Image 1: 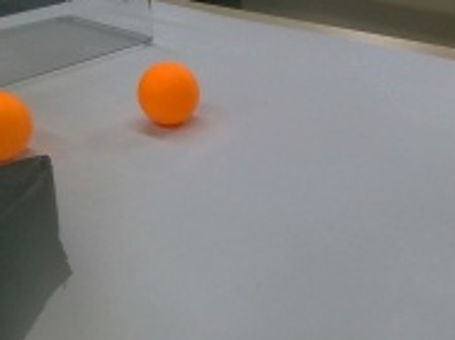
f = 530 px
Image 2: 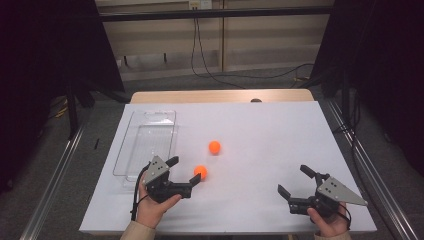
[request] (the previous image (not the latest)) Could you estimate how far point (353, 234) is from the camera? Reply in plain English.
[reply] Point (353, 234) sits about 24.6 cm away.
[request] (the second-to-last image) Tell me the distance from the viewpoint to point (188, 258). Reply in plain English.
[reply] Depth: 23.6 cm.
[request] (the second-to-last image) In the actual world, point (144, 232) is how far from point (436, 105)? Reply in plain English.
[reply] It comes to 22.9 cm.
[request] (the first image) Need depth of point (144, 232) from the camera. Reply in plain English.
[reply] That's 25.4 cm.
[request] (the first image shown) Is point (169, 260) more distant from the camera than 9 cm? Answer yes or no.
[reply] Yes.
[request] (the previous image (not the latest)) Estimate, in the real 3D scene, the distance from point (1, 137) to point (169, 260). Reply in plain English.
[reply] roughly 12.9 cm
